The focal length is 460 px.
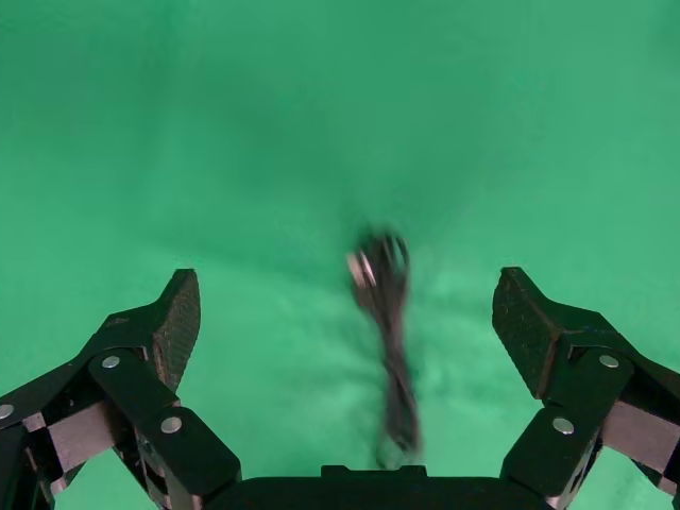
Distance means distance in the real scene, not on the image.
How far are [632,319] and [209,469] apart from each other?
10.50 inches

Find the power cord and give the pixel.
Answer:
[390, 339]

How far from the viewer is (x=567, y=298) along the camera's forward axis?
0.260 m

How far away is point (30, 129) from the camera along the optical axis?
0.205 metres

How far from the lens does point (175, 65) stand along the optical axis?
0.681 feet

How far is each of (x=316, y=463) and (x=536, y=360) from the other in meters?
0.175

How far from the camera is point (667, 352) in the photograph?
0.270 metres

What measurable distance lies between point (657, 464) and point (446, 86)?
18.0 cm

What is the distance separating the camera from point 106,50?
0.202 m

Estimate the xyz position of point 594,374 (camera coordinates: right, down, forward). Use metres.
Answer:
(0.051, 0.024, 0.095)

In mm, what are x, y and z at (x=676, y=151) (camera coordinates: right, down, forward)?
(175, -54, 248)

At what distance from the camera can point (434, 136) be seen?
0.235m

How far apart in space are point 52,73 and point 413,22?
0.544ft

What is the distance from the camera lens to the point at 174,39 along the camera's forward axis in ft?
0.673

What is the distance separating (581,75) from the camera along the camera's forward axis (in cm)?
23.4
